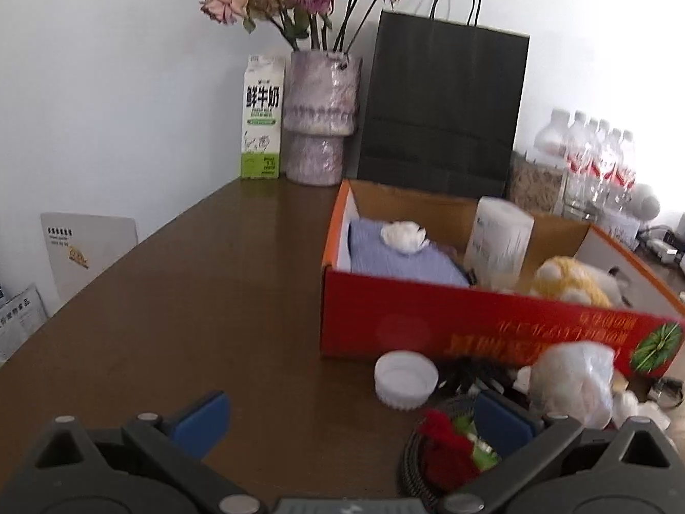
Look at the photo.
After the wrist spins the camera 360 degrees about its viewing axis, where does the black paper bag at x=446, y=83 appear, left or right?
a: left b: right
b
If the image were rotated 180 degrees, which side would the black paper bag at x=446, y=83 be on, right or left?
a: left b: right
a
